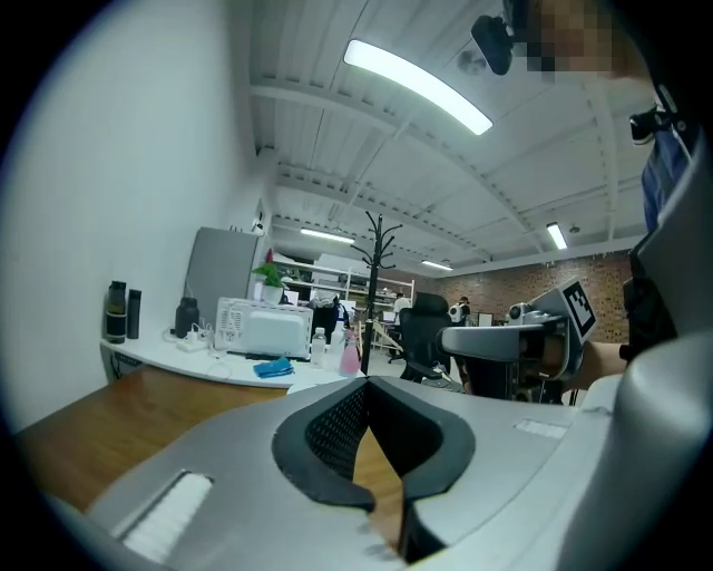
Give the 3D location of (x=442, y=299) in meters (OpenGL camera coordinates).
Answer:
(0.675, -0.104, -1.263)

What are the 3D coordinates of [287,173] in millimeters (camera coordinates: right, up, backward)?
(-1071, 1718, -2158)

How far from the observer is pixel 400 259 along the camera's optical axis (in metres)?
4.218

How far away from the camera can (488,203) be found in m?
2.097

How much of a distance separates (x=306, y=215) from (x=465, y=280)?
446.8 centimetres

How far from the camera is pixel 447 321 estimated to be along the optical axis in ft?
4.123

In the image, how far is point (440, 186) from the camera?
2.064 metres

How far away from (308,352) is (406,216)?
2.920 m

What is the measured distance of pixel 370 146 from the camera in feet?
5.280

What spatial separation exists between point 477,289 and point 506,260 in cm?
107.8

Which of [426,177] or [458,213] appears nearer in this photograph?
[426,177]

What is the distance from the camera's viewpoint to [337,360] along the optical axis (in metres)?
0.810

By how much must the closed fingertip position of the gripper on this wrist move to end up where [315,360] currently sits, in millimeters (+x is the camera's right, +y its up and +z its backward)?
(-195, -272, -577)

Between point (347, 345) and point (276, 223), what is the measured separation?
369.5 cm

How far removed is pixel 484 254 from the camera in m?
3.736

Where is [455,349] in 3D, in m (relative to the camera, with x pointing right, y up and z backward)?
(0.090, -0.059, -0.139)

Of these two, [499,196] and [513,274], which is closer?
[499,196]

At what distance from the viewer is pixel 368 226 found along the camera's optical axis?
138.52 inches

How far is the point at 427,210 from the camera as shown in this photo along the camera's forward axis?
8.821 ft

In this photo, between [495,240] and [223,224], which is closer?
[223,224]

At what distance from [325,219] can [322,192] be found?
102.8cm

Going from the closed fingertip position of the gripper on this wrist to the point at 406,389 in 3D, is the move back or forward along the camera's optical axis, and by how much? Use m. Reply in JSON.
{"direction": "back", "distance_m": 0.022}

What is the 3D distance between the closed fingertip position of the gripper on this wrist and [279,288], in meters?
0.761

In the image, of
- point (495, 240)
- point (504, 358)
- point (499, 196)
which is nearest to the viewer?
point (504, 358)

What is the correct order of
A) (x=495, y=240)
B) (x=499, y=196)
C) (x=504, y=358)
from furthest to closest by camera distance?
(x=495, y=240) > (x=499, y=196) > (x=504, y=358)

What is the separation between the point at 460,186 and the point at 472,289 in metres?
3.117

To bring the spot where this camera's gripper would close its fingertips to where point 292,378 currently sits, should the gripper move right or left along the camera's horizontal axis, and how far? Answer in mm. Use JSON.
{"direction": "left", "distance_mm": 254}
